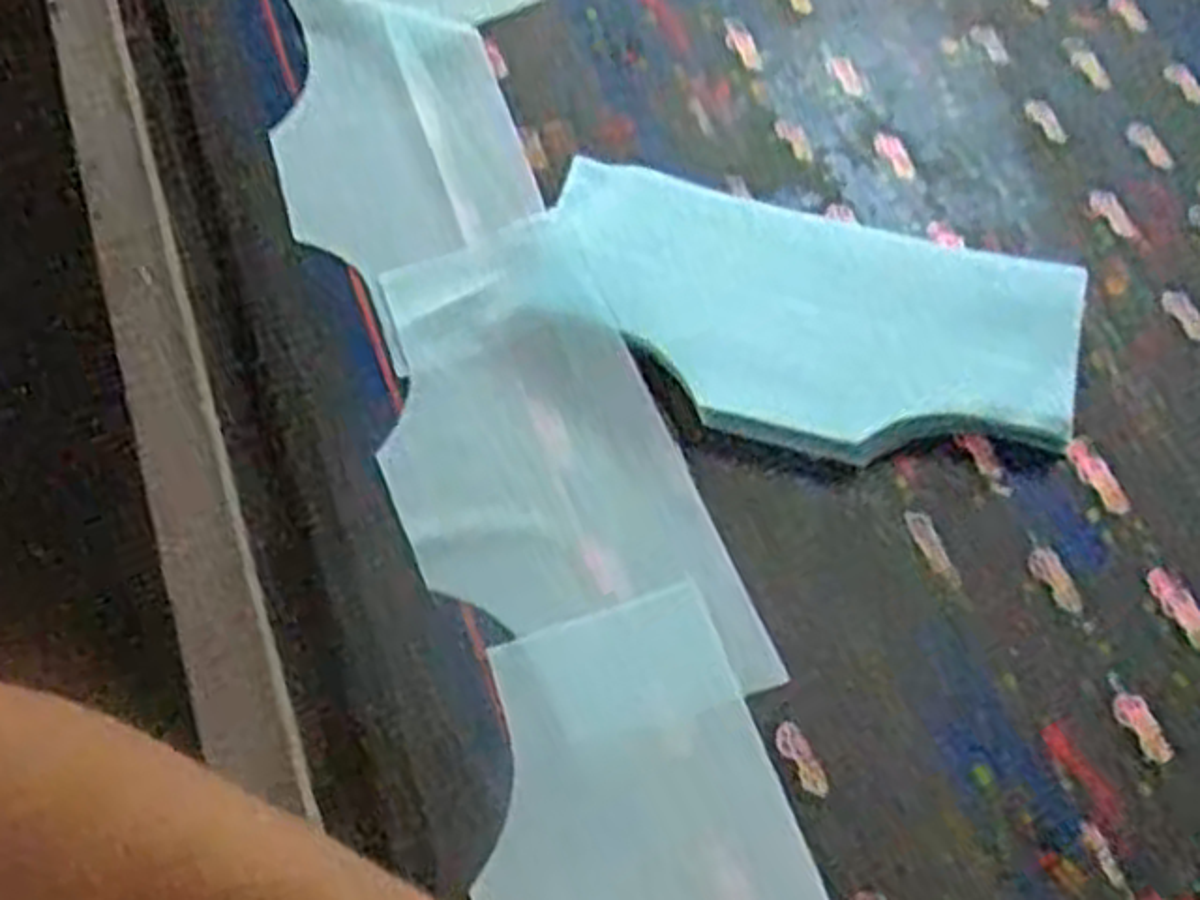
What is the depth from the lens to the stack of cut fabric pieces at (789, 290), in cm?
65.7
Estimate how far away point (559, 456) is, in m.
0.615
